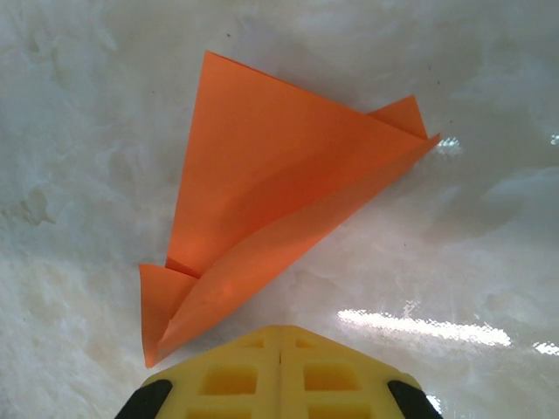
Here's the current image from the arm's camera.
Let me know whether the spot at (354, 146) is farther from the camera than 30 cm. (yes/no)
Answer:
no
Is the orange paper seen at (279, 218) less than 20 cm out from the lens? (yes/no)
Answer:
yes
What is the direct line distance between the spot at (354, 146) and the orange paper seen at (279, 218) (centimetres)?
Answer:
The distance is about 3.8 cm.
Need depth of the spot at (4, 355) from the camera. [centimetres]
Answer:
Around 35.1 cm.
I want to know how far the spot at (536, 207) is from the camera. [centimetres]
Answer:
It's roughly 10.3 cm from the lens.
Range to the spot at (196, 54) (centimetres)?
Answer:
Close to 14.9 cm.
